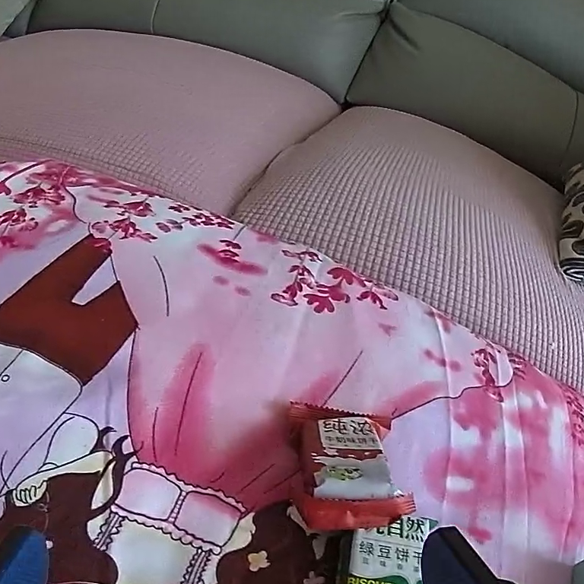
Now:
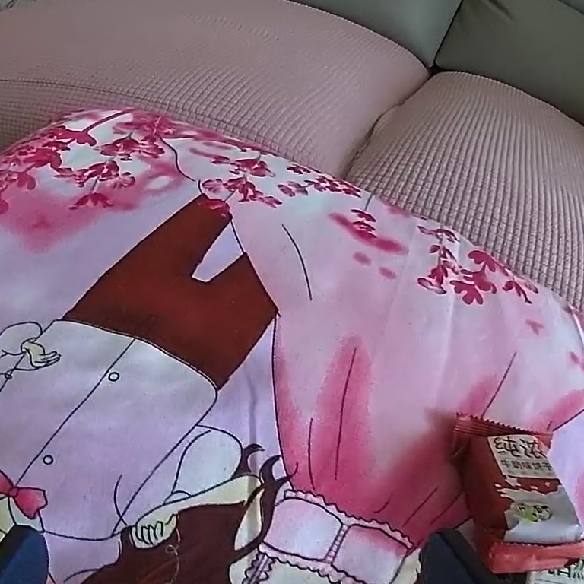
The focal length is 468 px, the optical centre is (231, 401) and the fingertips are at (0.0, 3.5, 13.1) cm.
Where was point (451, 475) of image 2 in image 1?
[288, 454]
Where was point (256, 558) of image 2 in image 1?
[109, 516]
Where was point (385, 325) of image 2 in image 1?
[232, 333]
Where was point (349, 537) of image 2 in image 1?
[188, 502]
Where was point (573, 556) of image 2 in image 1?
[393, 513]
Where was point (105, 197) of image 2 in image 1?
[12, 239]
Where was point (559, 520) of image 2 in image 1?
[369, 480]
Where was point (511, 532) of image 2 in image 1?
[318, 489]
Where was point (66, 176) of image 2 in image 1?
out of view
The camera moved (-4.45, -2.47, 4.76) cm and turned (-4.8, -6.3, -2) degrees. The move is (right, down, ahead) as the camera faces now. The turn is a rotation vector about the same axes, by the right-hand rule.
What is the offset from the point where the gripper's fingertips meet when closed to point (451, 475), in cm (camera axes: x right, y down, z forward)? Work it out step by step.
Match in image 1: (288, 454)
Lens distortion: too large to triangulate
Depth by eye ≈ 19.4 cm
Right of the camera ≈ 10.0 cm
Down from the camera ≈ 3.4 cm
From the fingertips = (right, down, depth) - fingertips = (10.0, 3.4, 19.4) - (0.0, 3.5, 13.1) = (10.0, -0.1, 6.3) cm
Between the fingers? no
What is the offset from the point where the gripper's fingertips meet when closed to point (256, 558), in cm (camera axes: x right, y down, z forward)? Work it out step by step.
Match in image 1: (109, 516)
Lens distortion: too large to triangulate
Depth by eye ≈ 16.8 cm
Right of the camera ≈ 0.9 cm
Down from the camera ≈ 5.9 cm
From the fingertips = (right, down, depth) - fingertips = (0.9, 5.9, 16.8) - (0.0, 3.5, 13.1) = (0.9, 2.4, 3.7) cm
Between the fingers? no
